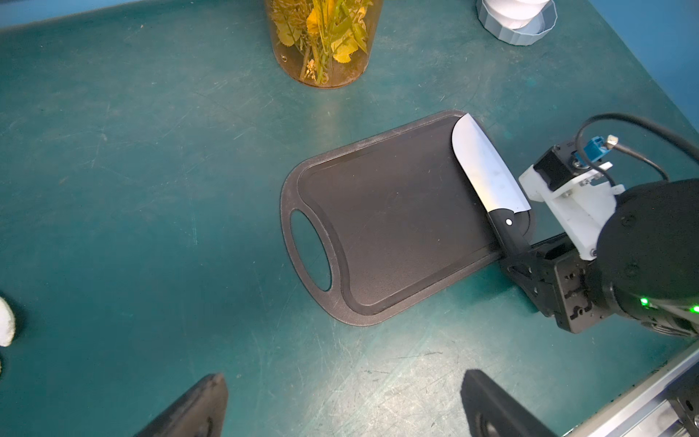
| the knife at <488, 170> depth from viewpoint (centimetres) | 32 |
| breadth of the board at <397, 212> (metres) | 0.25 |
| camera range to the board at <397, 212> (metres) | 0.30 |
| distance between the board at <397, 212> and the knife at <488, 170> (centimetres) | 14 |
